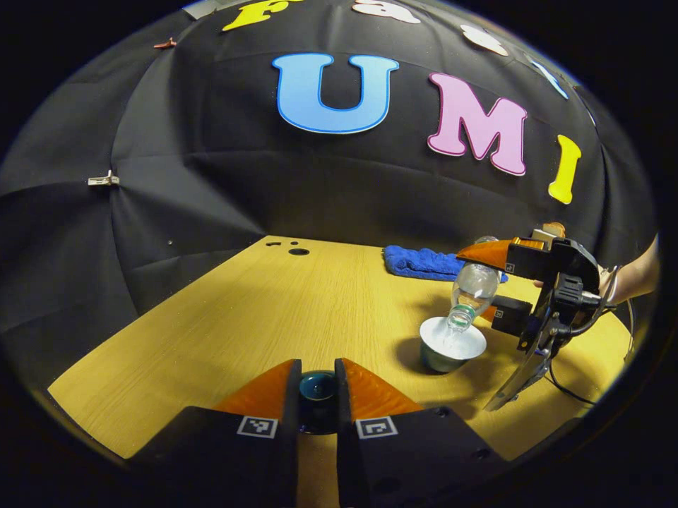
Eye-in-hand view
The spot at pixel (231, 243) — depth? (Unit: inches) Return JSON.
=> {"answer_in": 27.5}
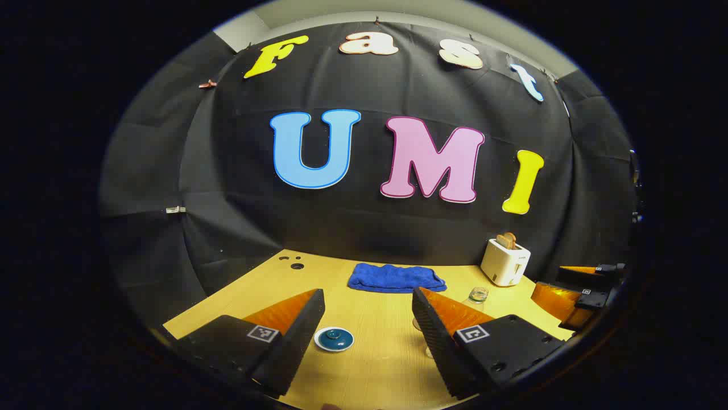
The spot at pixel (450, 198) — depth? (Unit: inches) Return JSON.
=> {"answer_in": 24.5}
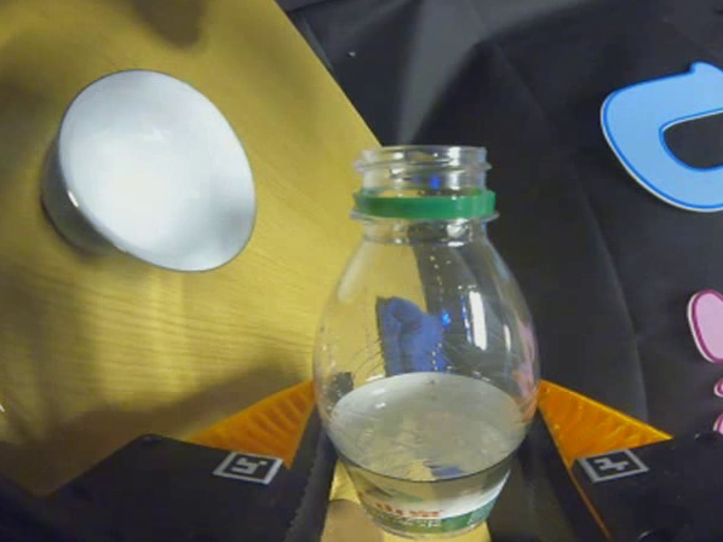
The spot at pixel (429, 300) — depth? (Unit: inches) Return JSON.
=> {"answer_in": 3.5}
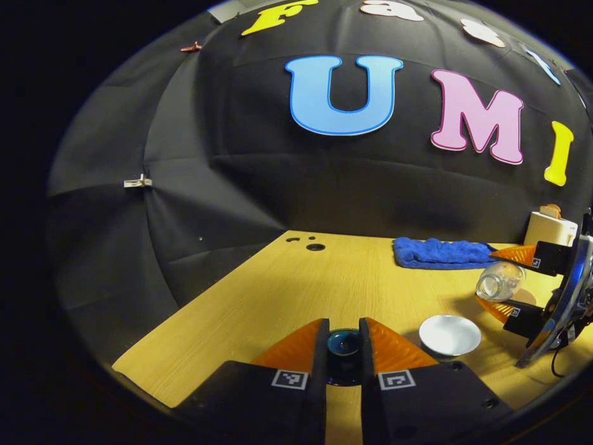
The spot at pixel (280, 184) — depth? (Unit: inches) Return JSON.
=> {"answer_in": 25.8}
